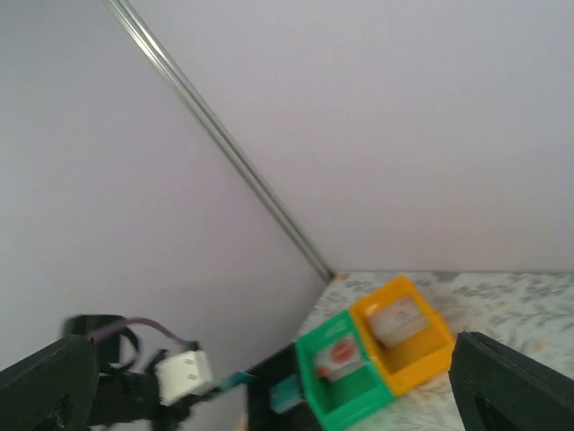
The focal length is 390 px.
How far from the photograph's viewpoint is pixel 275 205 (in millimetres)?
924

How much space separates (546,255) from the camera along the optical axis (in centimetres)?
61.5

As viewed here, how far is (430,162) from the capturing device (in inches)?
24.20

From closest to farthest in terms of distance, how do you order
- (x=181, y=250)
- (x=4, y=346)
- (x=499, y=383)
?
(x=499, y=383), (x=4, y=346), (x=181, y=250)

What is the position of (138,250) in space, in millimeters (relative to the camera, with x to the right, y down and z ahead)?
(-287, 68, 729)

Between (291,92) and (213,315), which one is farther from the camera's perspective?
(213,315)

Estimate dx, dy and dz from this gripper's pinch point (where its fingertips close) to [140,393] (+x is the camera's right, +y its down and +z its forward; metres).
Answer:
(-0.176, 0.182, 0.361)

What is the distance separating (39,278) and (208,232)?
0.328 metres

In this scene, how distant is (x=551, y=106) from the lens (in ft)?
1.529

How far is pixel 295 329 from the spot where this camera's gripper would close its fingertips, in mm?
884

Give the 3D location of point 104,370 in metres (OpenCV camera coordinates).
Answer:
(-0.217, 0.184, 0.442)

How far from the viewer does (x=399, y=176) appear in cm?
66.7

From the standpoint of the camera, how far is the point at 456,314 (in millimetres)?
672

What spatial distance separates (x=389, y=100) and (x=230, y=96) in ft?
1.090

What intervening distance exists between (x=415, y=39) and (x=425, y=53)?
2.1 cm

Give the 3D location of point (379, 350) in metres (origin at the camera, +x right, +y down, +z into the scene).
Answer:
(0.158, 0.231, 0.664)

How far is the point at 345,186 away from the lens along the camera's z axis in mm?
762

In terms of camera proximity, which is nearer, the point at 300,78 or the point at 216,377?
the point at 216,377

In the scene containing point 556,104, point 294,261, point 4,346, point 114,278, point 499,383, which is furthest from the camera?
point 294,261

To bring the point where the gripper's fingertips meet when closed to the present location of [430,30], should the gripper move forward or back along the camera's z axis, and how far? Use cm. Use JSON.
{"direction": "forward", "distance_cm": 38.5}

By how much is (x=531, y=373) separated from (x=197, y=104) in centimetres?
83.5

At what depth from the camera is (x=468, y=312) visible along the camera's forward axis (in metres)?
0.662

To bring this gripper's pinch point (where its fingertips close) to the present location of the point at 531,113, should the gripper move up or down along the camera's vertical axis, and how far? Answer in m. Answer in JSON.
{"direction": "up", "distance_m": 0.159}

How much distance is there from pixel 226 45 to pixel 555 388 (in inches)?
28.08

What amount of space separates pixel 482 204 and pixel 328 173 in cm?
27.6

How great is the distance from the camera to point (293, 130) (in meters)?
0.734

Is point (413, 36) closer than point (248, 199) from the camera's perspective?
Yes
